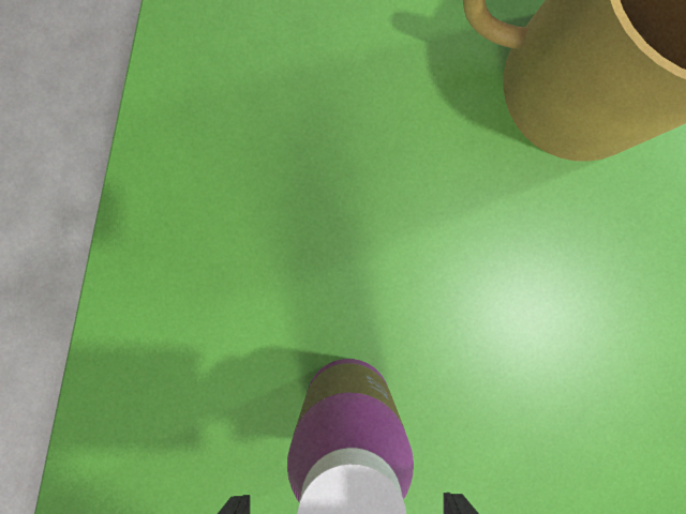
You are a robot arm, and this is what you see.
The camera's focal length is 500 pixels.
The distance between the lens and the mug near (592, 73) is 19.3cm.
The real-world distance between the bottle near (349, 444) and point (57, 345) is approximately 127.4cm.
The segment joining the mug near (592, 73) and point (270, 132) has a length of 15.6cm.
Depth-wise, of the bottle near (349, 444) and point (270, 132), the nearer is the bottle near (349, 444).
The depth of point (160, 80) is 27.3cm.
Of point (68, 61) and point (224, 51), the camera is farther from point (68, 61).
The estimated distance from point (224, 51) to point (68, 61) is 120.1cm.
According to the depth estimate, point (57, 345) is 121.5cm from the camera.
